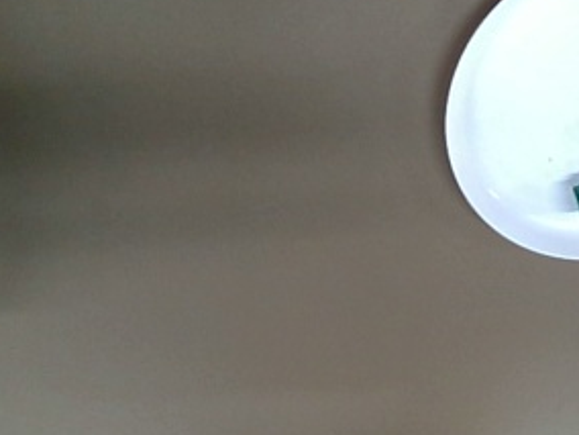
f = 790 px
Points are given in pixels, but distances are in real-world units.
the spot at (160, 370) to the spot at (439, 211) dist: 230 mm
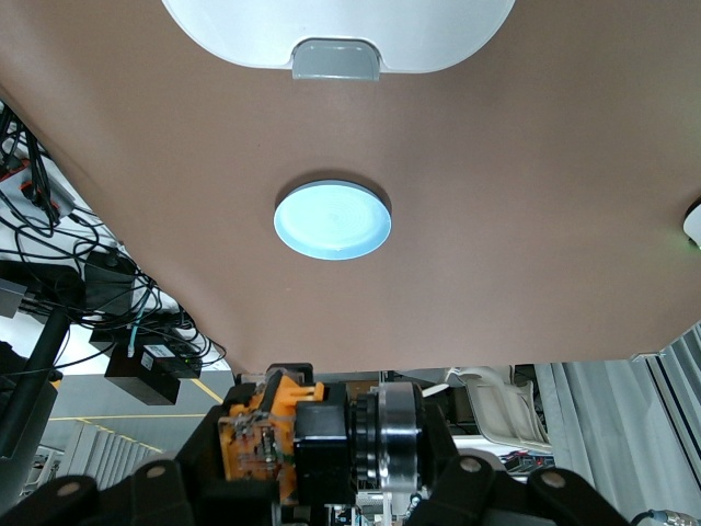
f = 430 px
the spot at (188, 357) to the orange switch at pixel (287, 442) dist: 1057 mm
